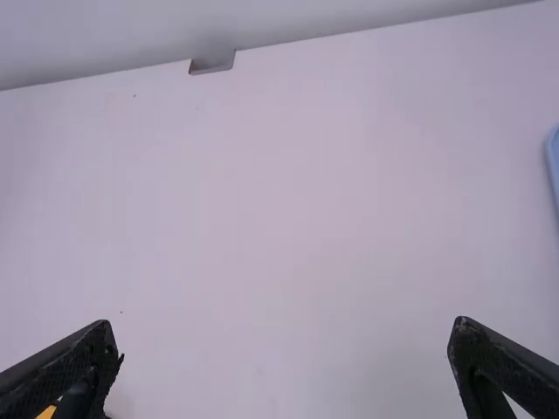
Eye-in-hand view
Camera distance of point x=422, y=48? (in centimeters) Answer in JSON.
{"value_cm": 36.8}

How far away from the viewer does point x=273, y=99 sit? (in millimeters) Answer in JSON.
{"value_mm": 396}

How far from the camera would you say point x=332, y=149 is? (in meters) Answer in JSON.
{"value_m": 0.348}

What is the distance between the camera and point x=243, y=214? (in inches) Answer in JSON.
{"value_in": 13.6}

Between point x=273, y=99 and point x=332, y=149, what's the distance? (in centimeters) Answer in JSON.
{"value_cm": 10.2}

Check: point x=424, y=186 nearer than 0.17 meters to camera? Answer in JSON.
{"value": false}

